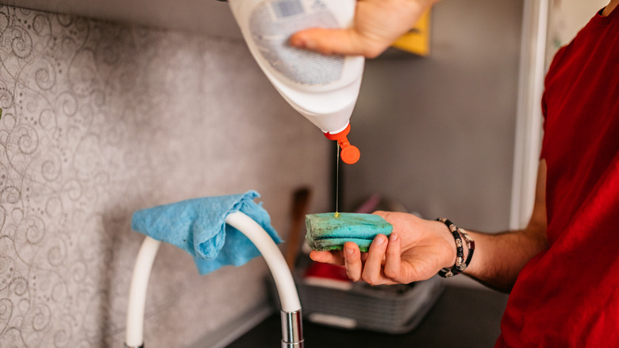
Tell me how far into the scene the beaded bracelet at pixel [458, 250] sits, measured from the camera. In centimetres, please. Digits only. 88.7
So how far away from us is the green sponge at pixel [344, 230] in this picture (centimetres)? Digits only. 76.6
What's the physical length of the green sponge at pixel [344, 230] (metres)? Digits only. 0.089
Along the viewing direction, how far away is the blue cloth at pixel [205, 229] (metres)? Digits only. 0.792
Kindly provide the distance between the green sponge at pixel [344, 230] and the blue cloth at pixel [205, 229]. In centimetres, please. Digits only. 14.8
